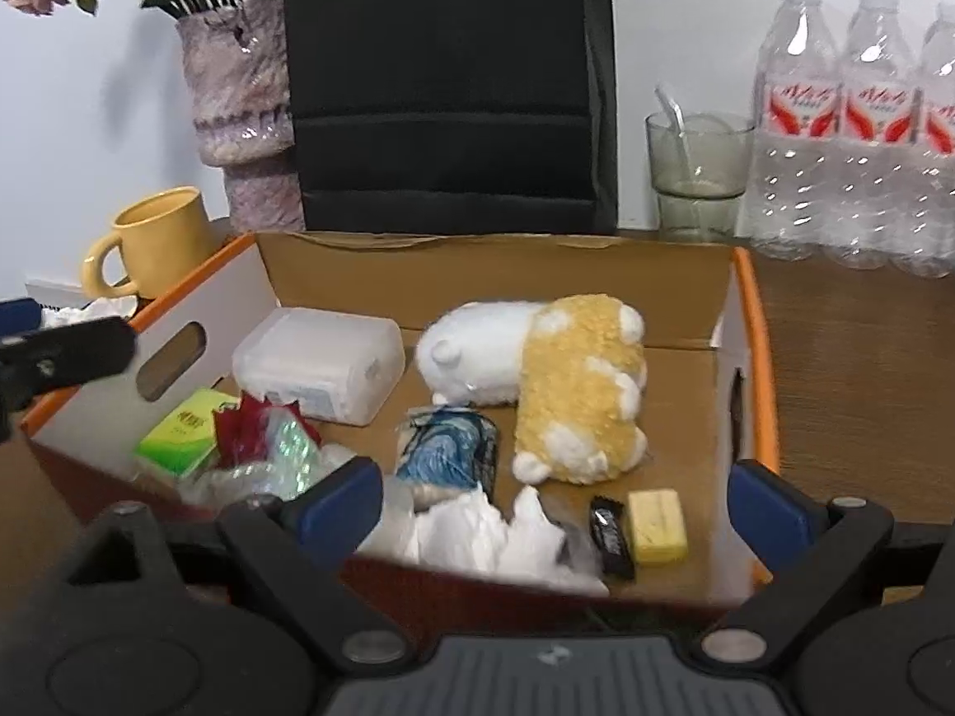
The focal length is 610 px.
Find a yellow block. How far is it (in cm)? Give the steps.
Pixel: (658, 540)
Opposite edges: (629, 529), (684, 524)
Span in pixels = sqrt((684 - 629)^2 + (529 - 524)^2) = 55 px
Physical span ≈ 2.3 cm
Depth = focal length * physical span / span in pixels = 610 * 2.3 / 55 = 25.5 cm
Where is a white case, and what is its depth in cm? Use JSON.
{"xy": [329, 361], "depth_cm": 31.2}
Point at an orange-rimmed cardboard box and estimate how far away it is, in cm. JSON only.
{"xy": [709, 402], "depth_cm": 33.0}
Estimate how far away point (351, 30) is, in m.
0.413
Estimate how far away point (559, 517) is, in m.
0.242
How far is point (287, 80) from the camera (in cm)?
48.0
